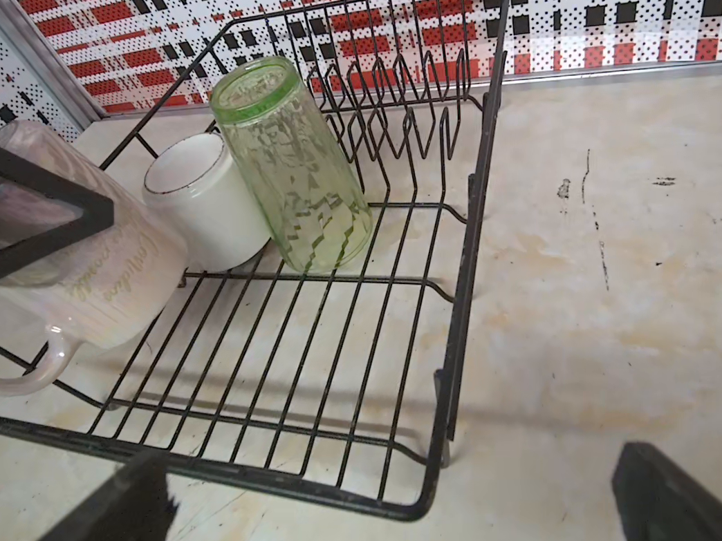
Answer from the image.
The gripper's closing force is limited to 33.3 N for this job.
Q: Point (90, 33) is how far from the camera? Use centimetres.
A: 69.9
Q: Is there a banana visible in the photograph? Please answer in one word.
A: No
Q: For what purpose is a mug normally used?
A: Drinking hot beverages.
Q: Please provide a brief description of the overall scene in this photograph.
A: A wire rack holding a few pieces of drinkware stands on a pale, marbled surface with some dark marks. Behind it is a patterned backdrop in red, black and white, and dark parts of a gripper appear at the edges of the view.
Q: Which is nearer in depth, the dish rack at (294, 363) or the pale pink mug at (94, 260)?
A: pale pink mug
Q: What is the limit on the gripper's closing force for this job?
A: The closing force is limited to 33.3 N.
